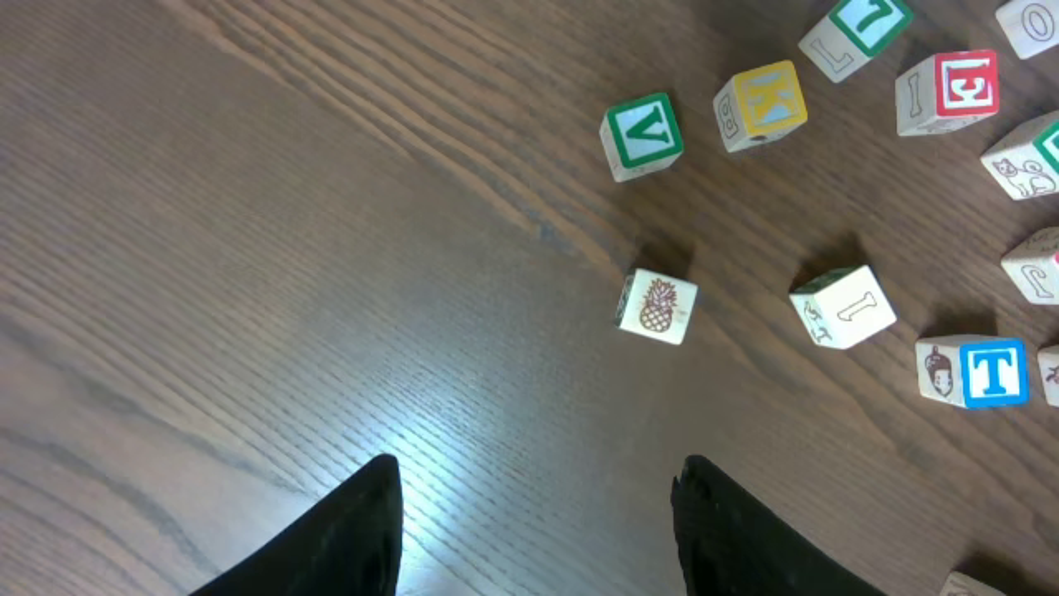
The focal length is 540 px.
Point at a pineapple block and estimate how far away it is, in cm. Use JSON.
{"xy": [656, 303], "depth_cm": 25.2}
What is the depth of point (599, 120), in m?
0.282
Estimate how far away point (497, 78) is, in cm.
28.3
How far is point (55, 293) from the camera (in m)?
0.289
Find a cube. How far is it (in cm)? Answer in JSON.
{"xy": [839, 303], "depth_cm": 25.0}
